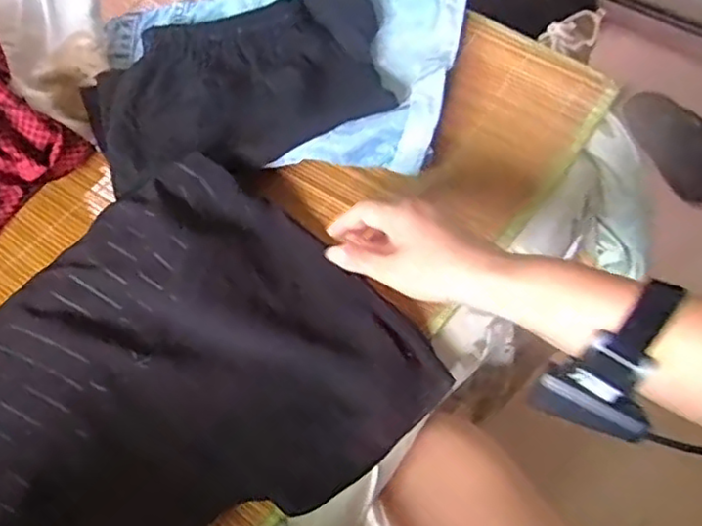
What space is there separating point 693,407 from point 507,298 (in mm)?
116

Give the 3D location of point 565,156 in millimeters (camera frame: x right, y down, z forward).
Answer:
(196, -97, 670)

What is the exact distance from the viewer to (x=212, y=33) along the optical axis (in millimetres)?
636

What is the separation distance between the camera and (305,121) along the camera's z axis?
0.59 meters

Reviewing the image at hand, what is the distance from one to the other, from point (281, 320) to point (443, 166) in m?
0.23

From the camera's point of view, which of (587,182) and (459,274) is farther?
(587,182)

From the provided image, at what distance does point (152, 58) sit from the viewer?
23.68 inches

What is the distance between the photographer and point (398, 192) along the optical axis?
24.52 inches

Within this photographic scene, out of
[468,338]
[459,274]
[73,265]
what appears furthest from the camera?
[468,338]

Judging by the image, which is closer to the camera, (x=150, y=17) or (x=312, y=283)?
(x=312, y=283)

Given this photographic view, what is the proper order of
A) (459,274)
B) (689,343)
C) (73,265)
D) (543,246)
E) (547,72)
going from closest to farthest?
(689,343) < (459,274) < (73,265) < (543,246) < (547,72)

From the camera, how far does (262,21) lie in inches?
25.78

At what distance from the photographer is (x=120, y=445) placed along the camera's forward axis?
1.462 ft

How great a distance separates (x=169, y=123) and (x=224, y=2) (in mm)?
176

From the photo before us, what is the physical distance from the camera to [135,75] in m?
0.59

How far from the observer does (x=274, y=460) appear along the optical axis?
45.7 cm

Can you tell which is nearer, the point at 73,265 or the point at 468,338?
the point at 73,265

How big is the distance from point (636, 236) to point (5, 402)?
24.11 inches

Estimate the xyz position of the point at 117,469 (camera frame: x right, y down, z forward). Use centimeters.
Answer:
(-16.7, 14.9, 43.9)

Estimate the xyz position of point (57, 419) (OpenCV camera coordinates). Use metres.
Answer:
(-0.217, 0.116, 0.446)

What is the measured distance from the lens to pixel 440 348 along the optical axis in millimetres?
545

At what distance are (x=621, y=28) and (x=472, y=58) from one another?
3.262ft

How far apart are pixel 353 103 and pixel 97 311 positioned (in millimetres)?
290
